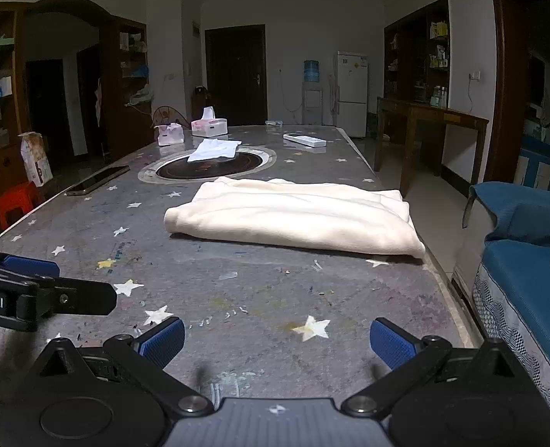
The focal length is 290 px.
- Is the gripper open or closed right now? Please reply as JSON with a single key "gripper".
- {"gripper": "open"}
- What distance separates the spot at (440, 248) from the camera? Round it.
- ~156 centimeters
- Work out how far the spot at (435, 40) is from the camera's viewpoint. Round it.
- ~248 centimeters
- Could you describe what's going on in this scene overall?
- A gripper is facing a long dark table decorated with scattered star shapes, with a pale piece of cloth lying on it. Other items sit farther along the table, and the room beyond has a dark door, shelves, a white fridge and a water dispenser. A blue padded seat is on the right.
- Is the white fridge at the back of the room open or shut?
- The fridge is shut.
